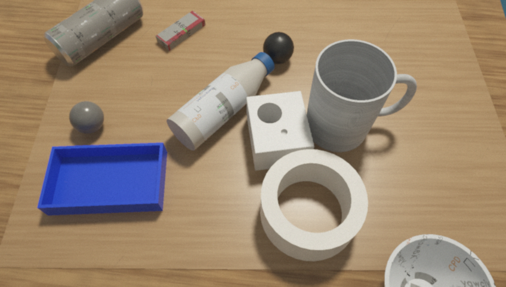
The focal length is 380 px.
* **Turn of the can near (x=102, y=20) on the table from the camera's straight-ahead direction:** 41 degrees
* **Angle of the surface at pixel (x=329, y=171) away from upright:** 0 degrees
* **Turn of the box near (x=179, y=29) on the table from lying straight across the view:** 47 degrees
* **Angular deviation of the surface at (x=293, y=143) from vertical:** 90 degrees
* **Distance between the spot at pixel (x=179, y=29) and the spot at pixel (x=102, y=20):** 0.10 m
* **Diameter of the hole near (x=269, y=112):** 0.03 m
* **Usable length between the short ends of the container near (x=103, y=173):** 0.12 m
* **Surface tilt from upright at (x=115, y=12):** 40 degrees
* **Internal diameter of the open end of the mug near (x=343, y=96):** 0.08 m
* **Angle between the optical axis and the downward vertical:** 29 degrees
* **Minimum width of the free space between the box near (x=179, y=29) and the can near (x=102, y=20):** 0.04 m
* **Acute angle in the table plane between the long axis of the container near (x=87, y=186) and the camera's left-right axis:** 2 degrees
